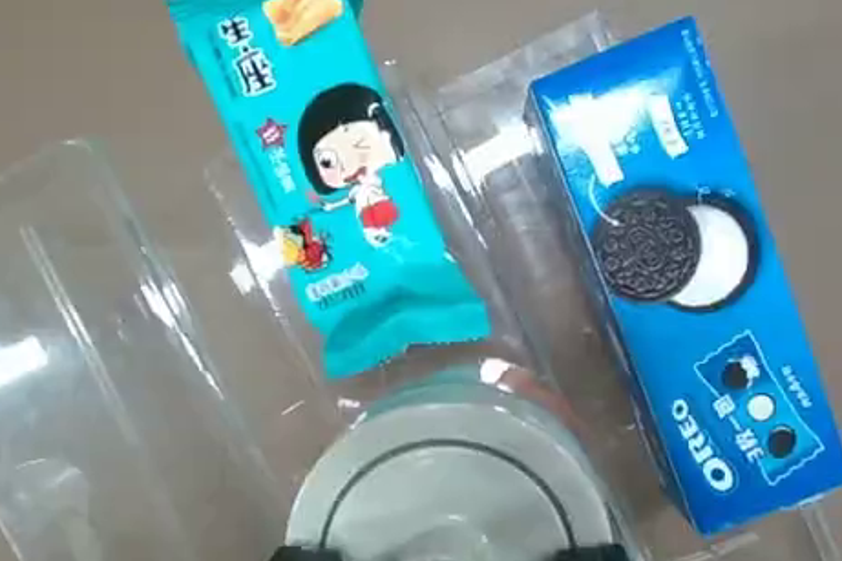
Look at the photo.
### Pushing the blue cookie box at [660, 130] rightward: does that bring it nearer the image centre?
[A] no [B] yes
[A]

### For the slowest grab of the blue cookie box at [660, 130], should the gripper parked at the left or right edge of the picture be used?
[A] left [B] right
[A]

